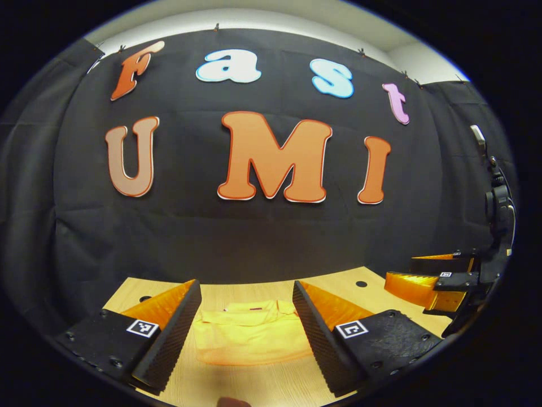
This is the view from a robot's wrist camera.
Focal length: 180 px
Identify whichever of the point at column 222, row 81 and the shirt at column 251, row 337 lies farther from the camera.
point at column 222, row 81

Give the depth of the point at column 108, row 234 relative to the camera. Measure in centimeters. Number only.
45.7

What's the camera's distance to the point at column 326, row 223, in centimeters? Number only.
65.6

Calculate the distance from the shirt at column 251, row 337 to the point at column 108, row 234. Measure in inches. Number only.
24.8

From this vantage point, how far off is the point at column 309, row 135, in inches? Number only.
22.4

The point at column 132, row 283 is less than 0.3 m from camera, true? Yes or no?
no

